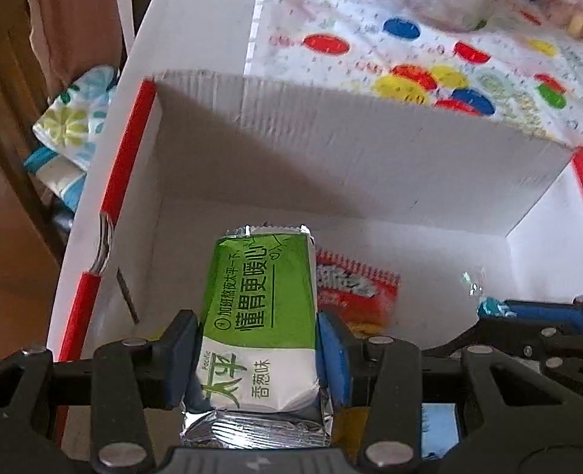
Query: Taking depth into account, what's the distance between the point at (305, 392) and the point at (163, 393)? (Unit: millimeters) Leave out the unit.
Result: 38
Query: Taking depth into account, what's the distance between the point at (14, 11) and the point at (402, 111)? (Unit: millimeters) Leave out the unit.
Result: 525
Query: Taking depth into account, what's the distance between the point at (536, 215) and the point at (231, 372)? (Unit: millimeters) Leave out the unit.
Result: 279
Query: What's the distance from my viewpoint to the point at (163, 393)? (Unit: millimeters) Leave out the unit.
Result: 93
